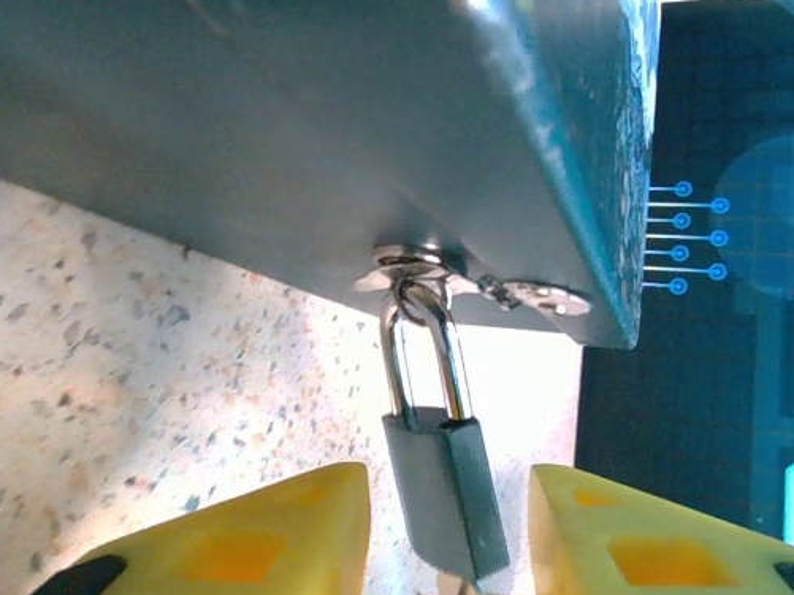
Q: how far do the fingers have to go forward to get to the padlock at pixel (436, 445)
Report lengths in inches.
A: 0.2
